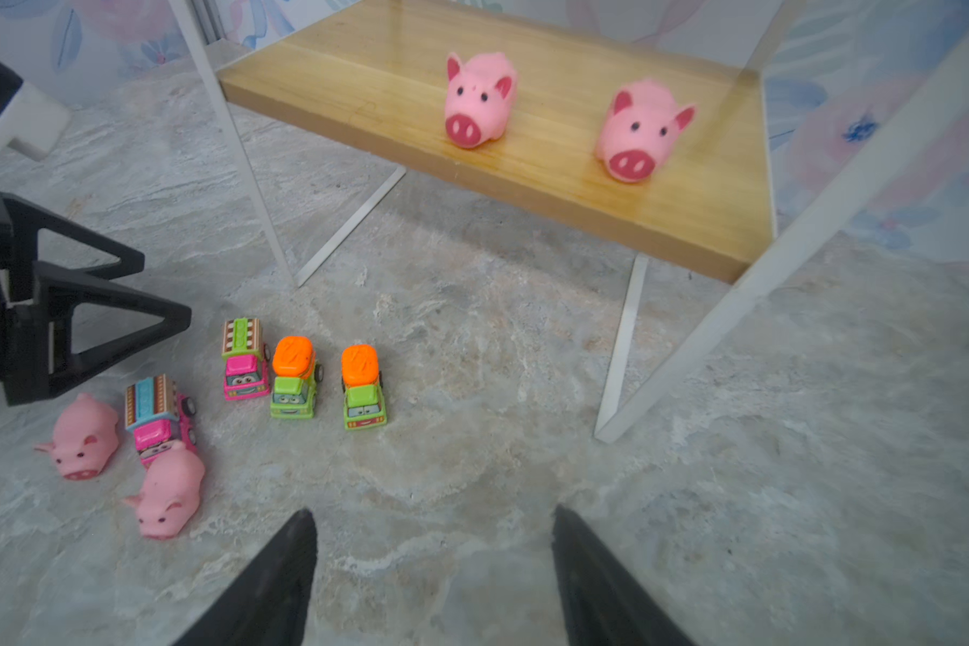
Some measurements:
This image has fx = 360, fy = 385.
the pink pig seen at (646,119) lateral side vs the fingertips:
Right.
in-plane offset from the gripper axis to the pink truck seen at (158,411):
17.2 cm left and 6.4 cm down.
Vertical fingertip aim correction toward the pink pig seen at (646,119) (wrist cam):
Up.
